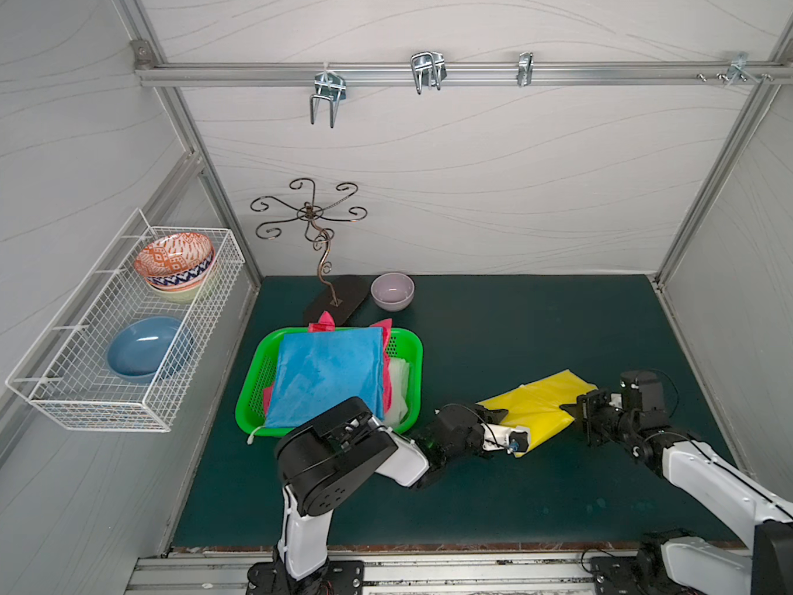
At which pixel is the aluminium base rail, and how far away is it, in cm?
(483, 585), 76.2 cm
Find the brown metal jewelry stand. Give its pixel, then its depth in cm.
(320, 236), 98.5 cm
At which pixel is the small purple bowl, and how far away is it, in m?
(393, 293), 1.161 m
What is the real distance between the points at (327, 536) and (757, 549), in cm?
53.4
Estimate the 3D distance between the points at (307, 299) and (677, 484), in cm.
94.4
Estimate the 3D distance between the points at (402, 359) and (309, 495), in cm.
53.9
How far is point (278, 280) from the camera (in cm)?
122.5
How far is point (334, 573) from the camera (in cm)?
76.5
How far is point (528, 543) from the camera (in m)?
0.800
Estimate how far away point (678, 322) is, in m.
1.198
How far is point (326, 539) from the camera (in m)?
0.618
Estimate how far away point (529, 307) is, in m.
1.186
